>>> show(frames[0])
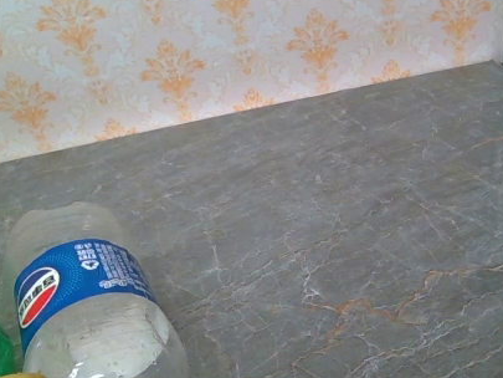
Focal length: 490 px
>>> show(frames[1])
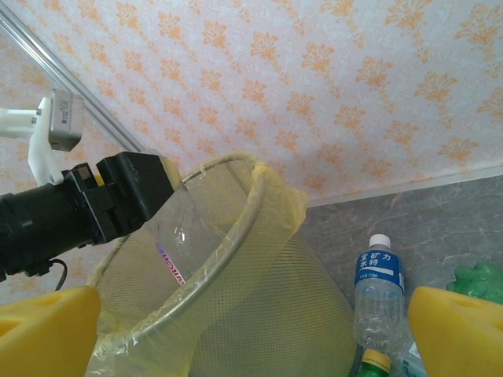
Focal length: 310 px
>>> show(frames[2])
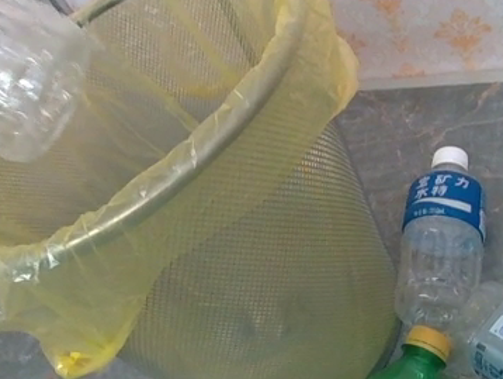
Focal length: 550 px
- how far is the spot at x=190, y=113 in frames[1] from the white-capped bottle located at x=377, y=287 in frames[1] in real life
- 529 millimeters
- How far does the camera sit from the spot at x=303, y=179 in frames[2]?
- 291 millimeters
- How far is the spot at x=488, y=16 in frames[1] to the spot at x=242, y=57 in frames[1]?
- 365 millimeters
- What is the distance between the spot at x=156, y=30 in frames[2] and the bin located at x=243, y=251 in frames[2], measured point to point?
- 225 millimeters
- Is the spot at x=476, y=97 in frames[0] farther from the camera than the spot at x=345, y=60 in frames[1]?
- No
